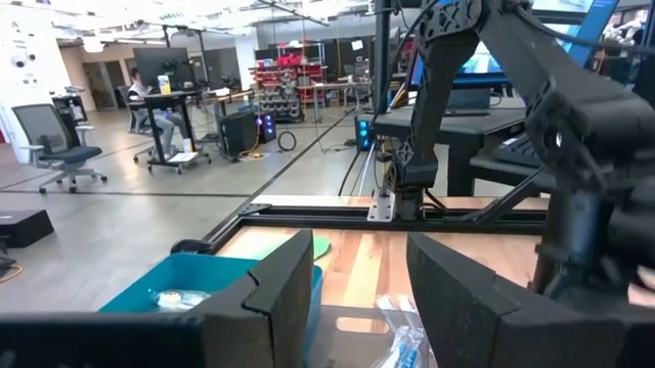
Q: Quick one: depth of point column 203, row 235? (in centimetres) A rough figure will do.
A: 258
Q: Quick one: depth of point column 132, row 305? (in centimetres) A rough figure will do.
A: 44
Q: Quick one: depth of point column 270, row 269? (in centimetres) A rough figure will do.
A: 8
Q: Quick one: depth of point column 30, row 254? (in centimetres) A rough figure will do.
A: 249
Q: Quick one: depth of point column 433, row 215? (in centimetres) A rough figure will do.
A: 68
